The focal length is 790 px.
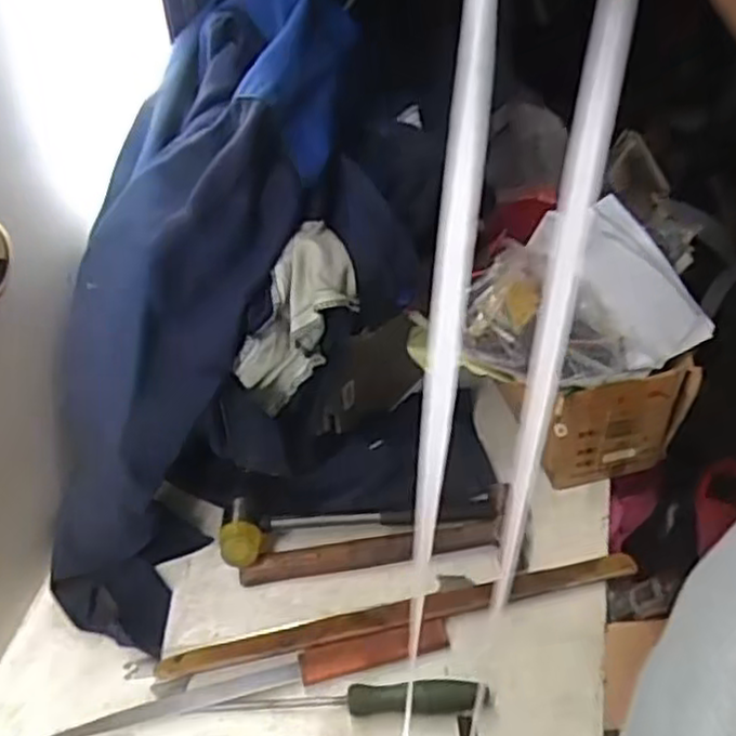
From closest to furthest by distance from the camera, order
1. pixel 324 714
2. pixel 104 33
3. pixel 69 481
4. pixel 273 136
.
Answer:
pixel 273 136, pixel 324 714, pixel 69 481, pixel 104 33

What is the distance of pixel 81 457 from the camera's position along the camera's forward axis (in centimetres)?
65.2

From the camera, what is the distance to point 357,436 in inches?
28.08

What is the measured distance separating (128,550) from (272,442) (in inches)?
6.73

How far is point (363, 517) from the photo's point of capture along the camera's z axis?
2.266 ft

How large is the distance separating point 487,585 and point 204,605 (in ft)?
0.783

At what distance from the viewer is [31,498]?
0.632m

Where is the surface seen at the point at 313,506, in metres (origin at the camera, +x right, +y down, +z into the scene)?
(-0.048, 0.121, 0.692)

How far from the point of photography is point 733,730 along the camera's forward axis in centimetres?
32.3

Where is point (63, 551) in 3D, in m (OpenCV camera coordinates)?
(-0.256, 0.154, 0.669)

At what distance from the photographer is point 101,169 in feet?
4.342

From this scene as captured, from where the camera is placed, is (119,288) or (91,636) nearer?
(119,288)

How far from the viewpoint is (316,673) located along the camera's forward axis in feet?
2.009

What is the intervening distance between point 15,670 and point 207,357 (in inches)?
11.93

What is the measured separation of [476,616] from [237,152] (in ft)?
1.332

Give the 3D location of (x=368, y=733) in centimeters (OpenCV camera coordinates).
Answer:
(0.1, 27.3, 59.3)

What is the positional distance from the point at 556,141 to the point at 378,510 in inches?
40.11

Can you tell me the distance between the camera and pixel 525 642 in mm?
632

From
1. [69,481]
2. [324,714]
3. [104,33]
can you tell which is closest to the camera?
[324,714]

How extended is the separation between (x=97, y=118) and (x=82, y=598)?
80.0 cm

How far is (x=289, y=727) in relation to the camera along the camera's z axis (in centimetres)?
59.6

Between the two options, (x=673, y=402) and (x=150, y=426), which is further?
(x=673, y=402)

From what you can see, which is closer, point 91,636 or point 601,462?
point 91,636
